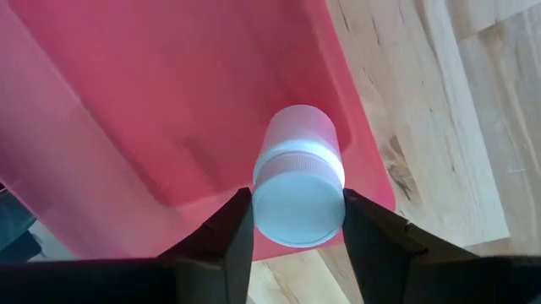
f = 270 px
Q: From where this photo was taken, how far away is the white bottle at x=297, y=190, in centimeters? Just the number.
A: 9.7
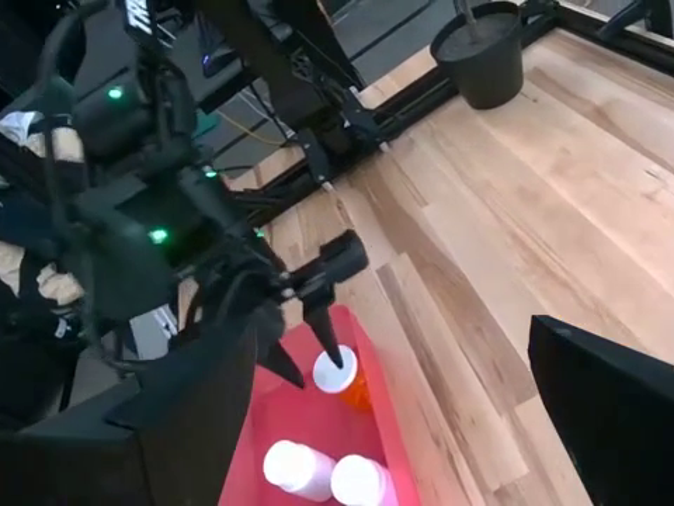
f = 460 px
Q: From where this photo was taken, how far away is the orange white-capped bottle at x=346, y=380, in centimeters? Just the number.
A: 41.5
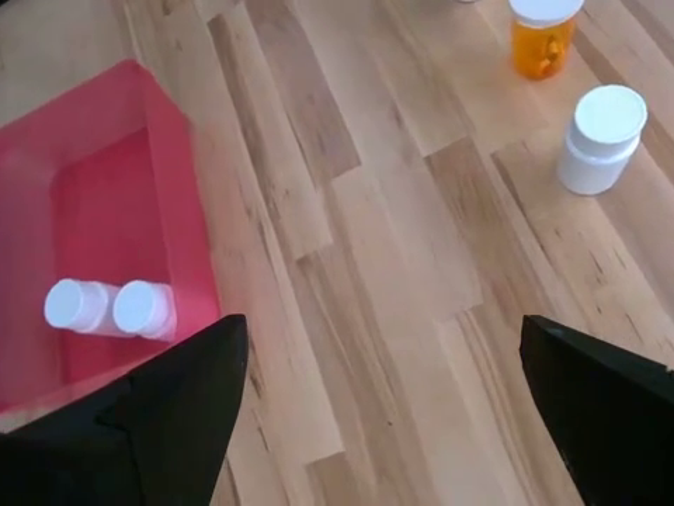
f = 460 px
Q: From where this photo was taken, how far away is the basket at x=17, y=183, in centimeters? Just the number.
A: 44.7
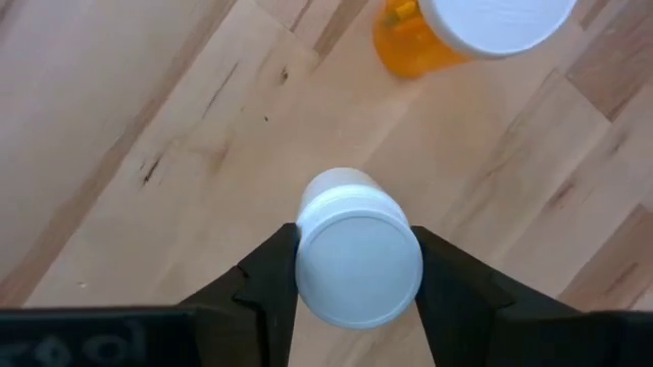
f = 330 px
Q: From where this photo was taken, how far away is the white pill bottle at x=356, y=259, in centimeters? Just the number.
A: 8.7
